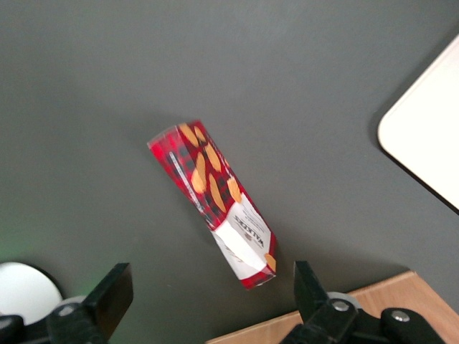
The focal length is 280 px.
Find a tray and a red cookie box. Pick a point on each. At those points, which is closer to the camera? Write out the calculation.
Tray: pixel (430, 137), depth ≈ 36.1 cm
Red cookie box: pixel (215, 208), depth ≈ 31.6 cm
Depths: 31.6 < 36.1
Closer: red cookie box
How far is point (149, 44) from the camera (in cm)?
38.0
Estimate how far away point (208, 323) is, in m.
0.468
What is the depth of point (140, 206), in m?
0.436
